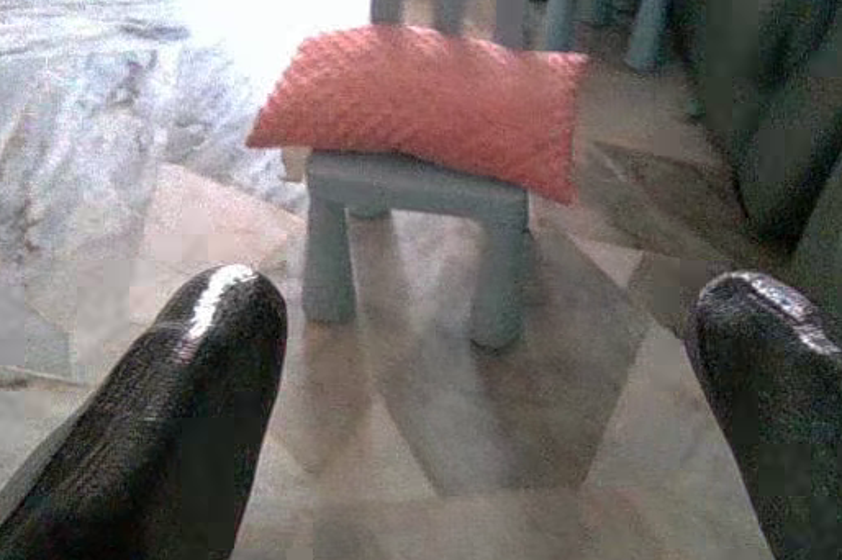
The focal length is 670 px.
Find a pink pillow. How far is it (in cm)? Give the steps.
Position in the image: (470, 105)
Opposite edges: (282, 77), (574, 129)
Size in pixels = √((574 - 282)² + (129 - 77)²) = 297 px
Real size ≈ 40.1 cm
Depth = focal length · real size / size in pixels = 670 · 40.1 / 297 = 90.5 cm
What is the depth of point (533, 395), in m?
0.98
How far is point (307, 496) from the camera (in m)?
0.87
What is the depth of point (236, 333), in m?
0.08
